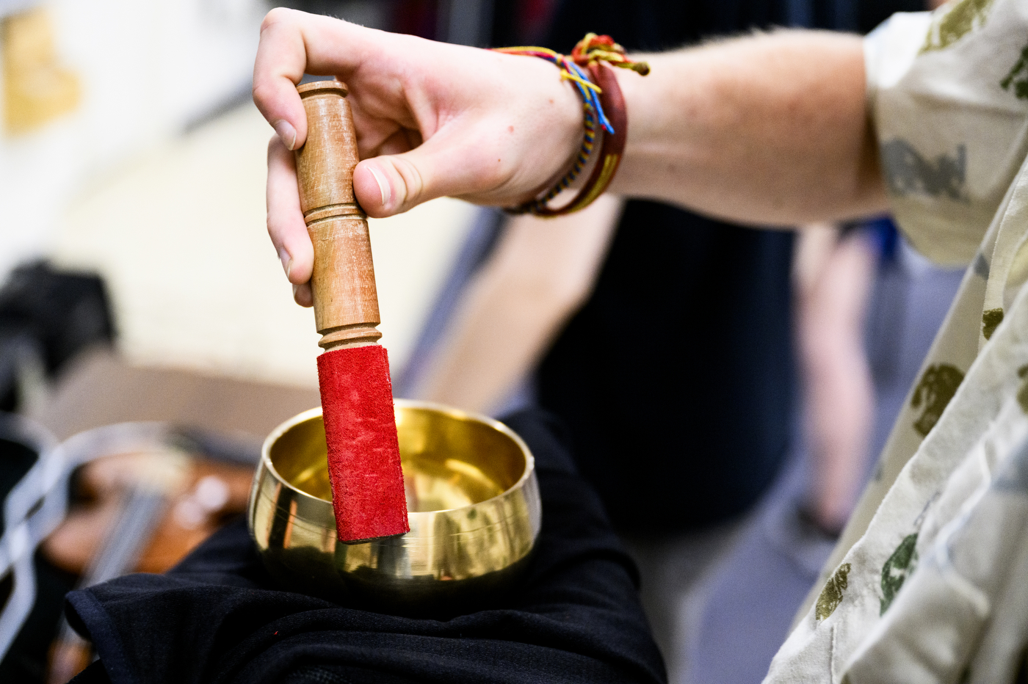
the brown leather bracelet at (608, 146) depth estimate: 63.1 cm
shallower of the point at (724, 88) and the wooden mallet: the wooden mallet
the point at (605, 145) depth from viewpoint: 63.2 cm
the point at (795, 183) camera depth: 70.5 cm
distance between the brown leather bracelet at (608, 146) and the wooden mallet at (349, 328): 19.0 cm
